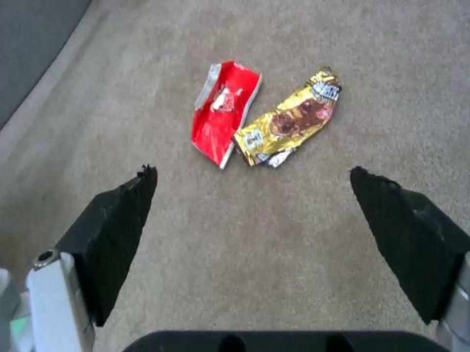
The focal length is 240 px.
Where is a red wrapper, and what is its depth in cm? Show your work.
Location: (223, 112)
Edges: (197, 102), (243, 121)
Size in pixels = sqrt((243 - 197)^2 + (121 - 102)^2) = 50 px
True size ≈ 8.4 cm
Depth = focal length * true size / size in pixels = 240 * 8.4 / 50 = 40.3 cm
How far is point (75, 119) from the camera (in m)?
0.574
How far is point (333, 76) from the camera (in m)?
0.394
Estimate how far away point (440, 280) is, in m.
0.073
